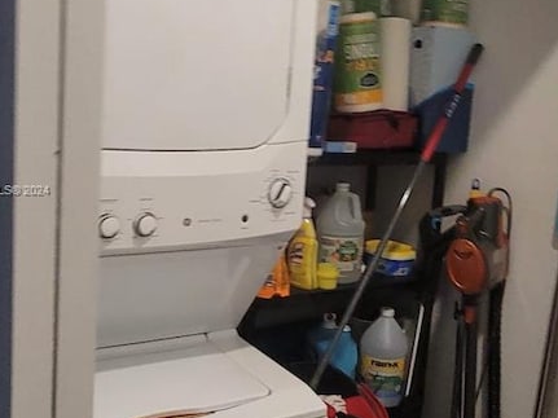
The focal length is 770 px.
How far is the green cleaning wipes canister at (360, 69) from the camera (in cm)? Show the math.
Opposite edges: (358, 14), (358, 113)
Physical size ~ 25.4 cm
Size in the image = 113 - 14 = 99 px
Depth = focal length * physical size / size in the image = 770 * 25.4 / 99 = 197.6 cm
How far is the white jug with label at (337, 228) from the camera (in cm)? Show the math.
Opposite edges: (337, 183), (347, 285)
Physical size ~ 26.7 cm
Size in the image = sqrt((347 - 337)**2 + (285 - 183)**2) = 102 px
Depth = focal length * physical size / size in the image = 770 * 26.7 / 102 = 201.6 cm
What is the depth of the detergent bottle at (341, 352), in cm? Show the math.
Opposite edges: (326, 314), (353, 380)
Physical size ~ 19.5 cm
Size in the image = sqrt((353 - 326)**2 + (380 - 314)**2) = 71 px
Depth = focal length * physical size / size in the image = 770 * 19.5 / 71 = 211.5 cm
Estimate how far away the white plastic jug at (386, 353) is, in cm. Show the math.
Opposite edges: (392, 308), (385, 408)
Physical size ~ 26.6 cm
Size in the image = sqrt((392 - 385)**2 + (408 - 308)**2) = 100 px
Depth = focal length * physical size / size in the image = 770 * 26.6 / 100 = 204.8 cm
